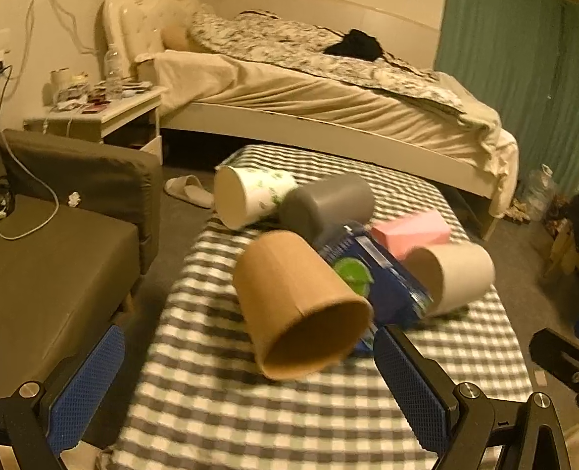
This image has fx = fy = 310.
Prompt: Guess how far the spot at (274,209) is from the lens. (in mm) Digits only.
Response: 340

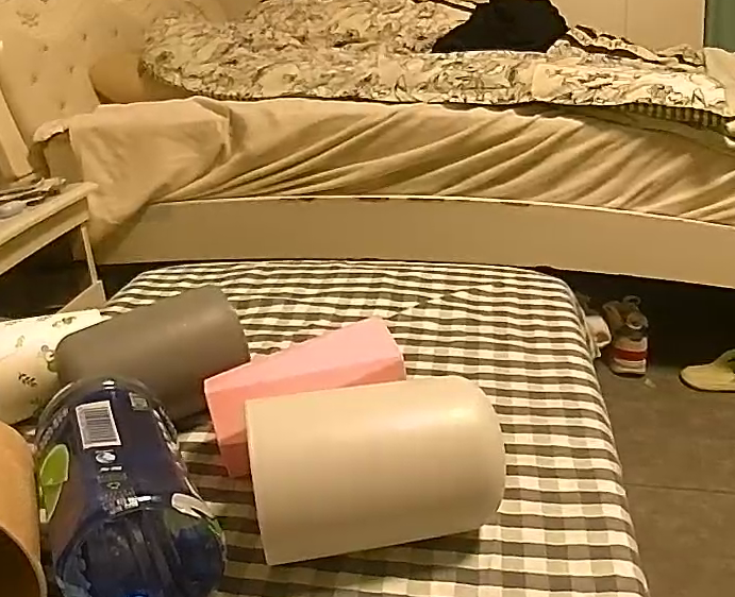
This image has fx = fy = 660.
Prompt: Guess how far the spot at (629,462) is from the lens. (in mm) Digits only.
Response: 1102

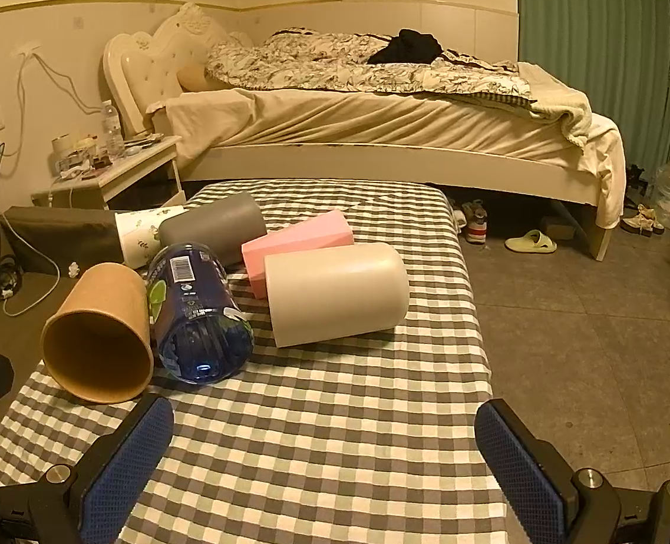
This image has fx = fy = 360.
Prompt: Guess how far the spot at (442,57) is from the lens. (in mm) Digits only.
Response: 1612

